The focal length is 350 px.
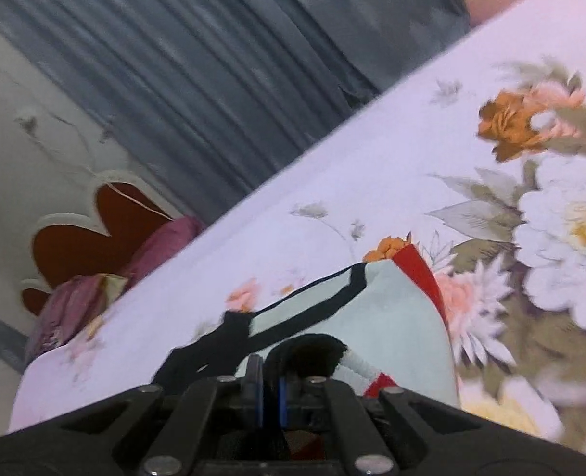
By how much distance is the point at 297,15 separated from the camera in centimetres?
119.4

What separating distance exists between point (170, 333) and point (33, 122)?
1.61 meters

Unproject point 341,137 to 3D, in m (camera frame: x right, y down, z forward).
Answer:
(0.068, -0.138, 0.477)

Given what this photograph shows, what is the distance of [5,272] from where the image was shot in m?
1.79

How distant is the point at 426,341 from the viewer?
199 mm

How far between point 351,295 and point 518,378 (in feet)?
0.48

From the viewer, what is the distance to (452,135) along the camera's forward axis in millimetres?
328

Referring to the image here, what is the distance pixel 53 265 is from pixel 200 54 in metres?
1.45

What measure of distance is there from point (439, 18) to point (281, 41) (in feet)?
2.12

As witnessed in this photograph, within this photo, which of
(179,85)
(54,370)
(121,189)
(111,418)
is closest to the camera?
(111,418)

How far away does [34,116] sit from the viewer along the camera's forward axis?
1342 millimetres

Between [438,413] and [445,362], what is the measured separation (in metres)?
0.12

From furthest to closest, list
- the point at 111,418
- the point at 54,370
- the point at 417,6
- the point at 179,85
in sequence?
1. the point at 179,85
2. the point at 417,6
3. the point at 54,370
4. the point at 111,418

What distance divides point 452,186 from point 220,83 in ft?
4.25

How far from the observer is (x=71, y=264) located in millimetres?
1763

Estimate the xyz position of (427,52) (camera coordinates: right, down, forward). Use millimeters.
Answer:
(544, -759, 1231)

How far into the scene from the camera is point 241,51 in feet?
4.22

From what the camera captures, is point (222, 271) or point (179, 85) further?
point (179, 85)

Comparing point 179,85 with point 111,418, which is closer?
point 111,418

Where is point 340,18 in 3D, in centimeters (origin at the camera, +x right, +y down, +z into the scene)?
(19.2, -84.8, 118.1)

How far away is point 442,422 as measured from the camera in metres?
0.07

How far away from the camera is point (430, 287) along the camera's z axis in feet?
0.73

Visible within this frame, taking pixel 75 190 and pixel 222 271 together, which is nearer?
pixel 222 271
